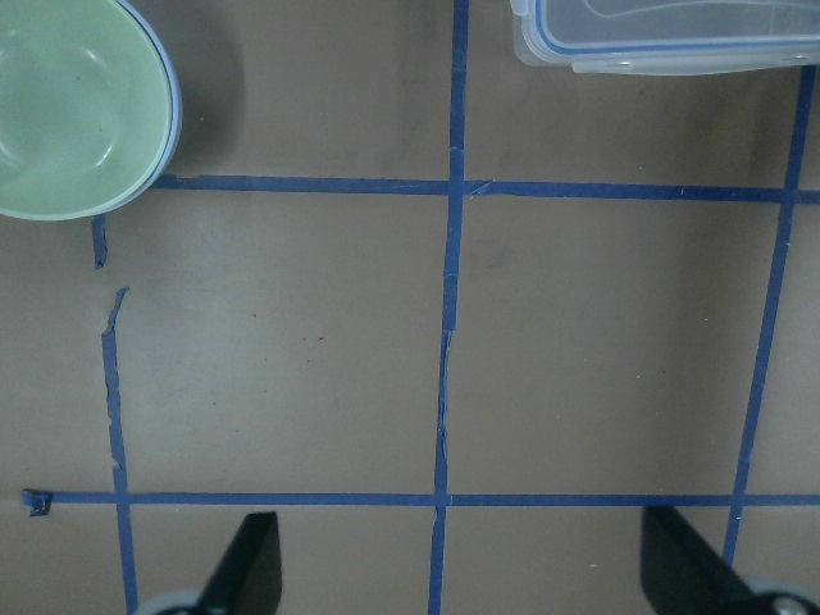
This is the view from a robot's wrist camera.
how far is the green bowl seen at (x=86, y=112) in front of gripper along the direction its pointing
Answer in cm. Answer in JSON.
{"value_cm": 25.2}
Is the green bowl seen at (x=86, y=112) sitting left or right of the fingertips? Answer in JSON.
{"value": "left"}
